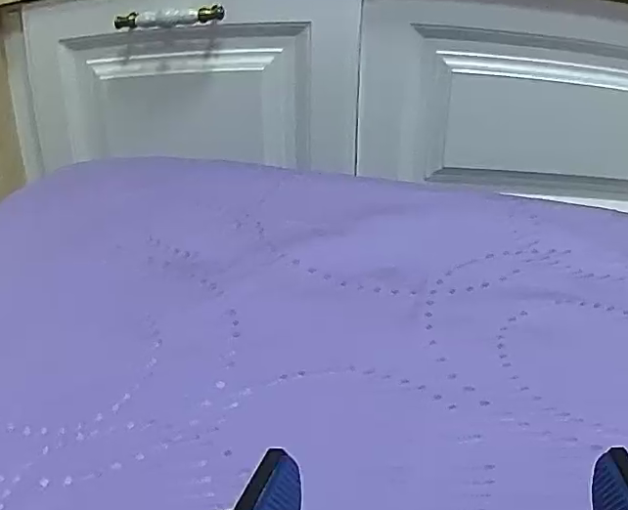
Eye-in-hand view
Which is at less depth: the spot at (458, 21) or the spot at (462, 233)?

The spot at (462, 233)

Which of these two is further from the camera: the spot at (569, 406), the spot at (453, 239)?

The spot at (453, 239)

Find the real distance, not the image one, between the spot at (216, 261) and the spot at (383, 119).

Approx. 39.1 cm

